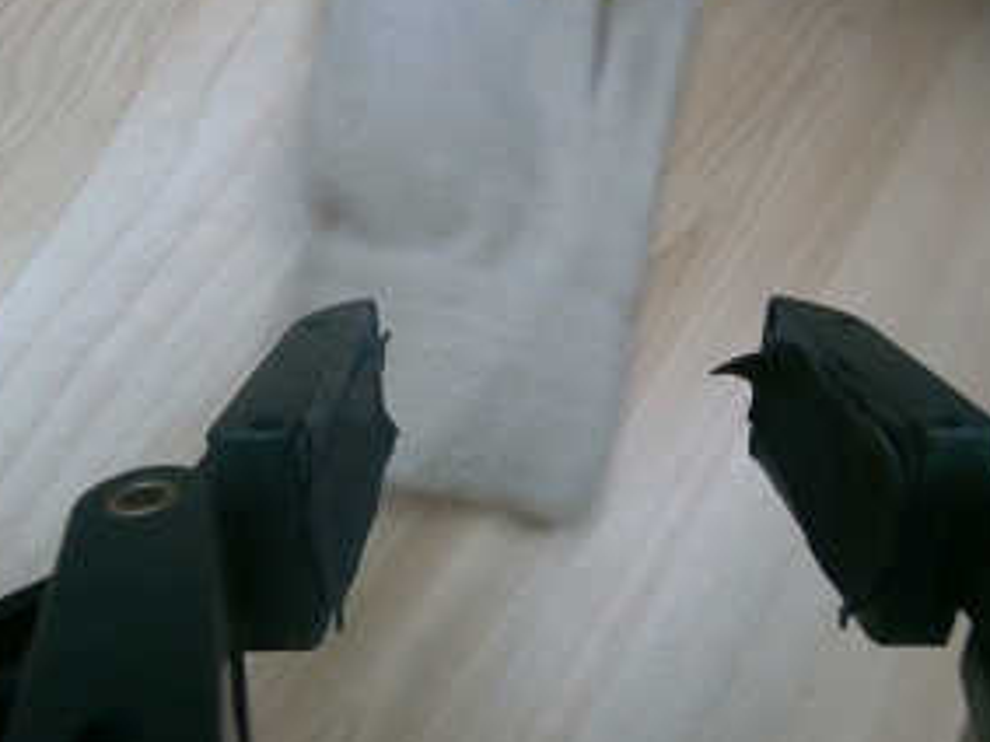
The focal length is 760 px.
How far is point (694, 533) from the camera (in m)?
0.183
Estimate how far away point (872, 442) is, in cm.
8.1
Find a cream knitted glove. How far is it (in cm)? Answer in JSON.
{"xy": [491, 96], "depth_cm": 20.5}
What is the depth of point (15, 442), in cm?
15.6
